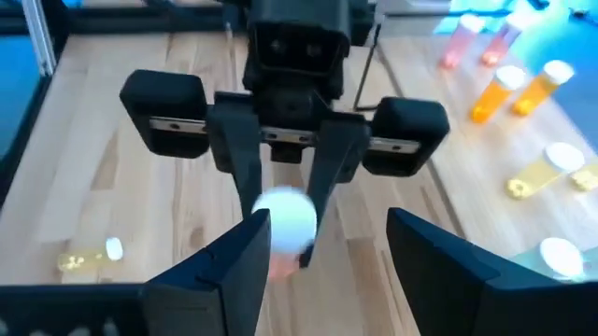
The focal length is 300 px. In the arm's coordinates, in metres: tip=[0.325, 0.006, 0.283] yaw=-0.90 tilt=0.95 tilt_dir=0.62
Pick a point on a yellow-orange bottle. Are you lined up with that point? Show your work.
Yellow-orange bottle: pixel (557, 73)
Going straight down, the gripper lands at: (297, 323)
Error right in the image ≈ 0.262 m
Error up in the image ≈ 0.214 m
Image right, in the arm's axes = (cos(yaw), sin(yaw)) = (cos(-0.90), sin(-0.90)) = (0.622, -0.783)
Image up, in the arm's axes = (-sin(yaw), cos(yaw)) = (0.783, 0.622)
Move = error right * image right + error up * image up = 0.262 * (0.622, -0.783) + 0.214 * (0.783, 0.622) = (0.331, -0.072) m
Target = tip + move = (0.325, 0.006) + (0.331, -0.072) = (0.656, -0.066) m
Distance to move = sqrt(0.331^2 + (-0.072)^2) = 0.339 m
Lined up (within 0.02 m)? 0.339 >= 0.02, so no
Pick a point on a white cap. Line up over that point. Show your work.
White cap: pixel (563, 155)
Going straight down, the gripper lands at: (297, 323)
Error right in the image ≈ 0.214 m
Error up in the image ≈ 0.104 m
Image right, in the arm's axes = (cos(yaw), sin(yaw)) = (cos(-0.90), sin(-0.90)) = (0.622, -0.783)
Image up, in the arm's axes = (-sin(yaw), cos(yaw)) = (0.783, 0.622)
Move = error right * image right + error up * image up = 0.214 * (0.622, -0.783) + 0.104 * (0.783, 0.622) = (0.215, -0.103) m
Target = tip + move = (0.325, 0.006) + (0.215, -0.103) = (0.540, -0.097) m
Distance to move = sqrt(0.215^2 + (-0.103)^2) = 0.238 m
Lined up already (within 0.02 m)? 0.238 >= 0.02, so no
